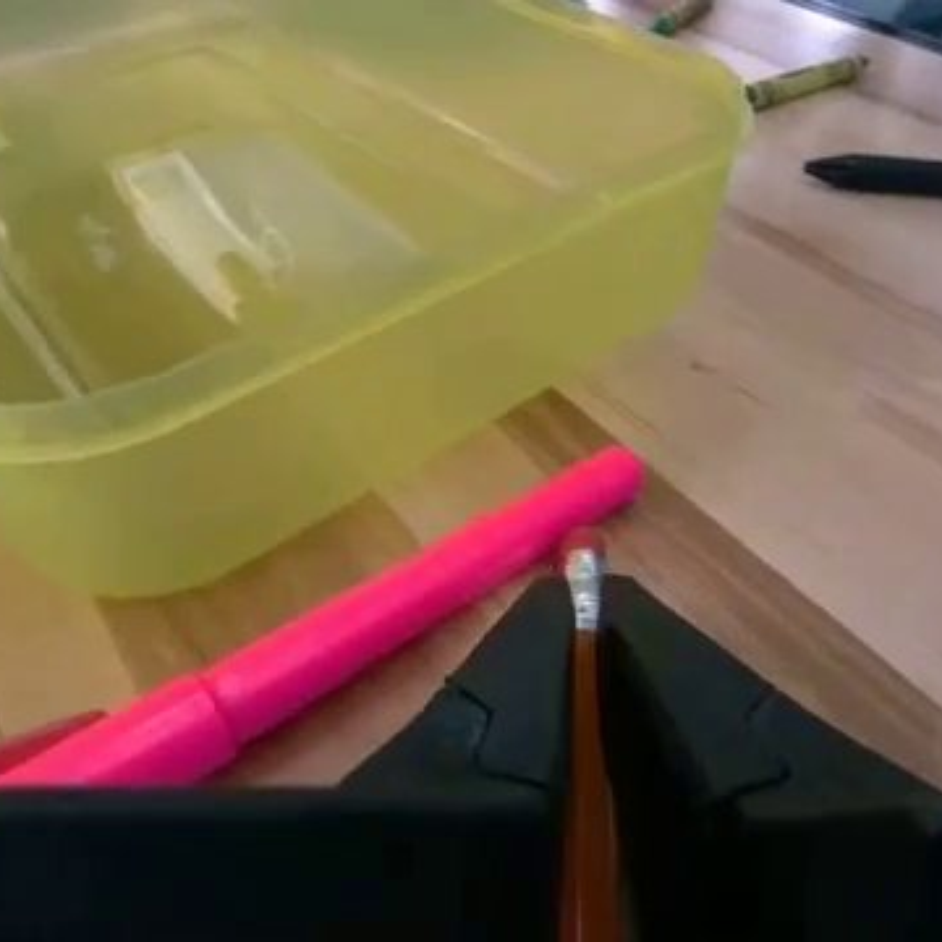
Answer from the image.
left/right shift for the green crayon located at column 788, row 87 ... right by 0.074 meters
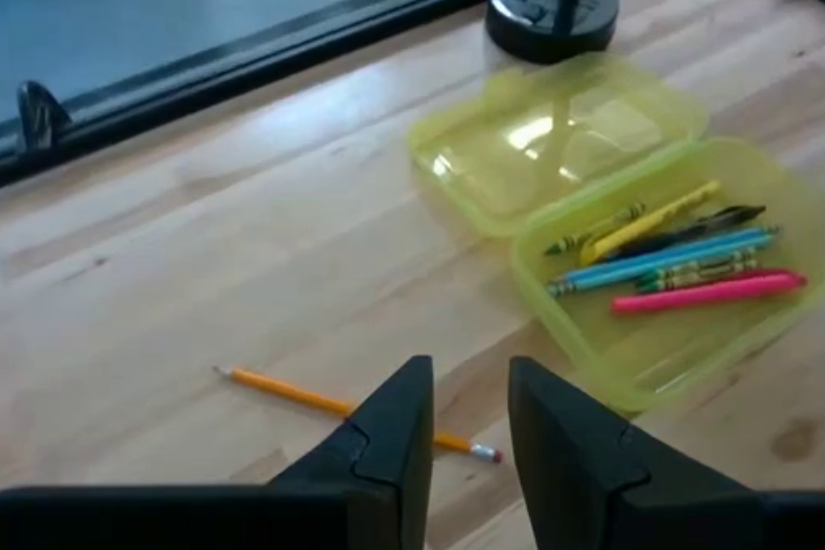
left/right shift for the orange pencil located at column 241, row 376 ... left by 0.131 meters
